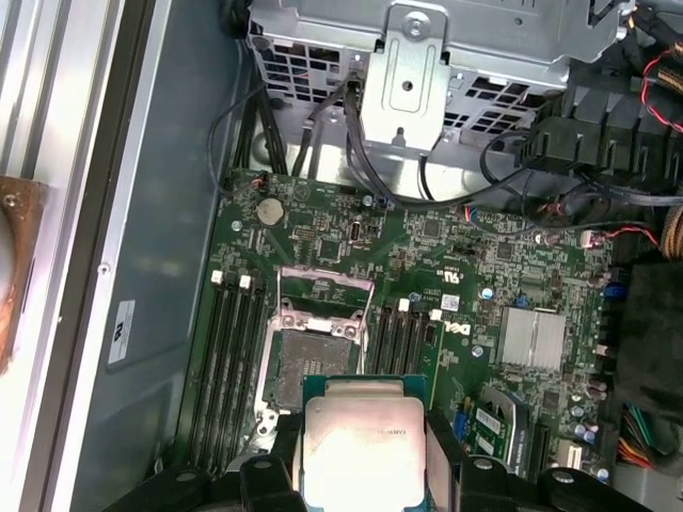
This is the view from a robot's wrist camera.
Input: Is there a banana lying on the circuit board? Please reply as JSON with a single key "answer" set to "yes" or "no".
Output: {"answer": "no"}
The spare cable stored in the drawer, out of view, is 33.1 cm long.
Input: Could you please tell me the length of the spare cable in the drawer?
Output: 33.1 cm
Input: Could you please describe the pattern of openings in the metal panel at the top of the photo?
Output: The metal panel has a grid of small, dark, roughly rectangular openings.
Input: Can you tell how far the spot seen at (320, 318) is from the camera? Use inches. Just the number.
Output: 12.2
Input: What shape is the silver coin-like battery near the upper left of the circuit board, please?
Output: The battery is round, like a flat disc.
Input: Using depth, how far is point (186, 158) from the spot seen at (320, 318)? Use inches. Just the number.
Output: 5.6
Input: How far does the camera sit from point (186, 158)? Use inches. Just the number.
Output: 9.7
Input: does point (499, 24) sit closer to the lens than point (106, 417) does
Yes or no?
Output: No.
